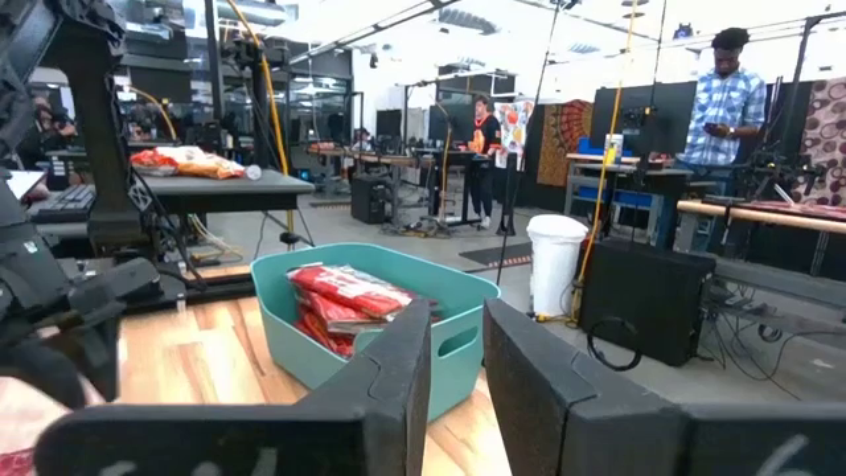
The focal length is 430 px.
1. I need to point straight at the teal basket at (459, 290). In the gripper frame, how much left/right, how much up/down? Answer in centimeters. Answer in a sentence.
Aligning the claw with the teal basket at (459, 290) in the tool frame takes 3.6 cm right and 18.2 cm down.
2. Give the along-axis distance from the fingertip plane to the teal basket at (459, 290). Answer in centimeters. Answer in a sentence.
The fingertips would draw even with the teal basket at (459, 290) after a forward move of 36.6 cm.
